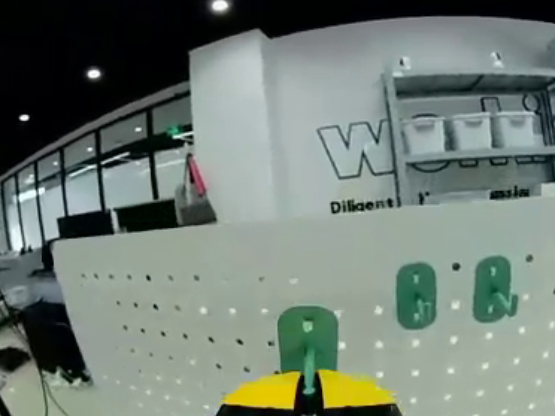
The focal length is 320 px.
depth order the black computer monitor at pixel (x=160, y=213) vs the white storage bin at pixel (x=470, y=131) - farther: black computer monitor
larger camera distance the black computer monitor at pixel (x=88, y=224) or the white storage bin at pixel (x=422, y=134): black computer monitor
